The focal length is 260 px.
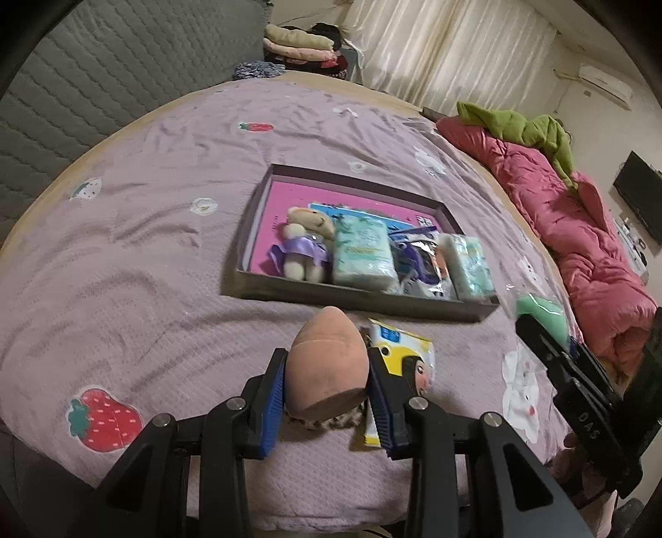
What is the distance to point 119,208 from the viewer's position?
0.234 m

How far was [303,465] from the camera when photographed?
157 millimetres

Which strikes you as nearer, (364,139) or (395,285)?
(395,285)

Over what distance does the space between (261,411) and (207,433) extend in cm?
1.9

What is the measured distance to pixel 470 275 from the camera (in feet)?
0.822

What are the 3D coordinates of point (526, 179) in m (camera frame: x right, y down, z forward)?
(0.745, -0.413, 0.671)

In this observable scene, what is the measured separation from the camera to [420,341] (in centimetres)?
23.9

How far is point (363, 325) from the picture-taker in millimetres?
241

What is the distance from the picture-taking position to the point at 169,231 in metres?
0.249

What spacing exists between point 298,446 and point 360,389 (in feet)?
0.371

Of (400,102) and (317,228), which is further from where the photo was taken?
(400,102)

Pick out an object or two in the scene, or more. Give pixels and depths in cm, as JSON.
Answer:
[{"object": "bed", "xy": [137, 257], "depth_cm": 21.6}, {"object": "matte peach egg-shaped sponge", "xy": [327, 368], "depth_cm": 9.4}, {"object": "plush doll", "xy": [304, 246], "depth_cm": 23.3}]

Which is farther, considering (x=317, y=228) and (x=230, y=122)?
(x=230, y=122)

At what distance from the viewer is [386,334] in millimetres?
227

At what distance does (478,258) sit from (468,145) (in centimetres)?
92.9

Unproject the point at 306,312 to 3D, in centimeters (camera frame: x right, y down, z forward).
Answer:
(-2.0, 2.1, 22.6)

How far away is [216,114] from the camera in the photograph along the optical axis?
460 mm

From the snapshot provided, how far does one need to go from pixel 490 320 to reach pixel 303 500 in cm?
30.5
